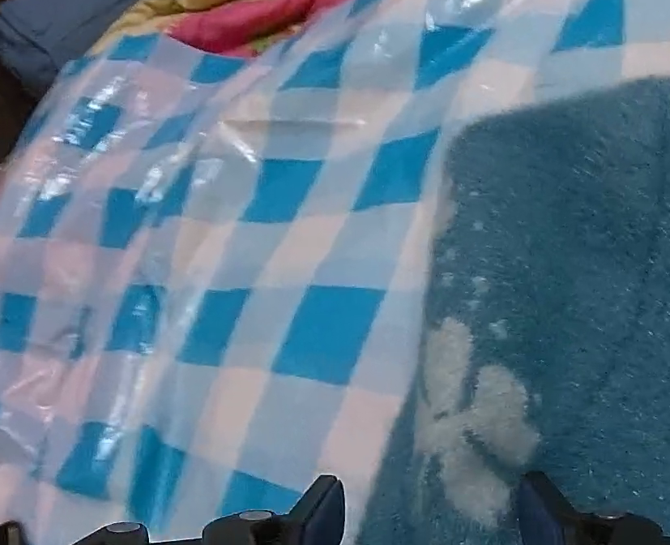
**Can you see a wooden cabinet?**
nope

